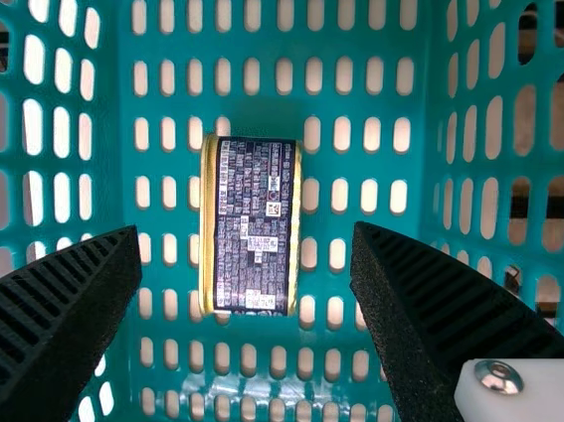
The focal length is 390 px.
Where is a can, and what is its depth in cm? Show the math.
Location: (252, 226)
Endpoints: (246, 314), (252, 138)
Apparent size = sqrt((252 - 246)^2 + (314 - 138)^2) = 176 px
True size ≈ 9.2 cm
Depth = focal length * true size / apparent size = 390 * 9.2 / 176 = 20.4 cm
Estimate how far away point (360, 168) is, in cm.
24.3
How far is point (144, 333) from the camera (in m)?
0.270
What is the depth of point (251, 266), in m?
0.201
